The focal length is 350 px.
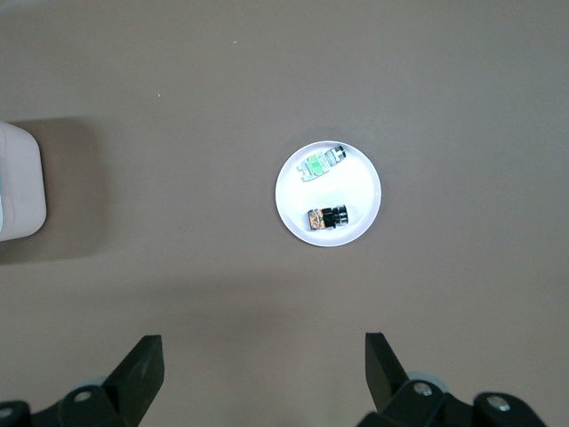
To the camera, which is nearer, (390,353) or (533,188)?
(390,353)

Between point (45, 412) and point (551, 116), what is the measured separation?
2.552ft

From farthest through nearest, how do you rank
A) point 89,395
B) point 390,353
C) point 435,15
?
1. point 435,15
2. point 390,353
3. point 89,395

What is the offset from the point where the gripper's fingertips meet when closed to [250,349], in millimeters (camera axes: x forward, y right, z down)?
(466, -56, 187)

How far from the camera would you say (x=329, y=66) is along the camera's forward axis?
613 millimetres

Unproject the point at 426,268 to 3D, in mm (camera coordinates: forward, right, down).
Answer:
(619, 252, 96)

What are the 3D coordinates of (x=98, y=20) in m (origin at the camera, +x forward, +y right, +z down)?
(0.619, -0.342, -0.352)

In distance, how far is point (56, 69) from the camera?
62.3cm

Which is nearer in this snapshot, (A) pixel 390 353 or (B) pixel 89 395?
(B) pixel 89 395

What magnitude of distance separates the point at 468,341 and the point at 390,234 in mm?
243

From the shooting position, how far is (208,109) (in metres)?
0.619

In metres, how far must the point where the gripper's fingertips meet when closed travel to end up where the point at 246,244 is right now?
0.465

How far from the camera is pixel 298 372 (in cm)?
63.0

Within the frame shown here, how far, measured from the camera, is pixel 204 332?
24.84 inches

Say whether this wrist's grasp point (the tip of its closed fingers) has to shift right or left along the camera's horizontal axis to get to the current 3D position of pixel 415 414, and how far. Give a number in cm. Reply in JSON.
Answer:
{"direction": "right", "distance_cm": 4.6}

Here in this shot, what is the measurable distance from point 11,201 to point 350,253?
0.557m

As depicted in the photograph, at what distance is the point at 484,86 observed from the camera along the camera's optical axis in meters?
0.607

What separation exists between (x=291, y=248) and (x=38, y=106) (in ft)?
1.744

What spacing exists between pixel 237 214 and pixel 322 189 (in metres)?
0.159

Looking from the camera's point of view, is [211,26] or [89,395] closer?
[89,395]

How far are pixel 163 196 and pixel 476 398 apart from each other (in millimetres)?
602

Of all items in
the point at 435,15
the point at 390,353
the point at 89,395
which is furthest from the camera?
the point at 435,15

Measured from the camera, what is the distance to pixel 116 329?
634 millimetres

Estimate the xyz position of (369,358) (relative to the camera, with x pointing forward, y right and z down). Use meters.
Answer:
(0.140, 0.034, 0.059)

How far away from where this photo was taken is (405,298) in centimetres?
62.2

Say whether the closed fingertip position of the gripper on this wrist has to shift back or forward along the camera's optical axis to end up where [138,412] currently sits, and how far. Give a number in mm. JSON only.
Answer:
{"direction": "back", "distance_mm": 38}

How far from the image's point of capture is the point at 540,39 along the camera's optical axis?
603mm
